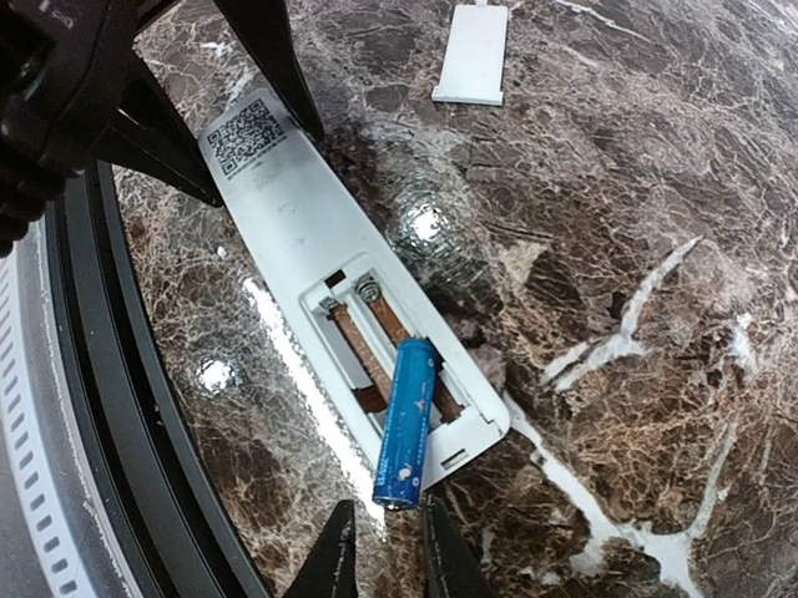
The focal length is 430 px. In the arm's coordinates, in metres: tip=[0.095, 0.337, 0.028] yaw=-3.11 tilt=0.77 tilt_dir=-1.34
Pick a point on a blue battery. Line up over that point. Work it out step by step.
Blue battery: at (400, 467)
Going straight down, the gripper lands at: (403, 502)
Offset right in the image ≈ 0.003 m
Offset up in the image ≈ 0.013 m
Image right, in the arm's axes = (cos(yaw), sin(yaw)) = (cos(-3.11), sin(-3.11)) = (-1.000, -0.032)
Image up, in the arm's axes = (-sin(yaw), cos(yaw)) = (0.032, -1.000)
Move = offset right × image right + offset up × image up = 0.003 × (-1.000, -0.032) + 0.013 × (0.032, -1.000) = (-0.003, -0.013) m
Goal = tip + move = (0.095, 0.337) + (-0.003, -0.013) = (0.092, 0.324) m
Distance to move = √((-0.003)² + (-0.013)²) = 0.013 m
Lined up before the move (within 0.02 m)? 0.013 < 0.02, so yes
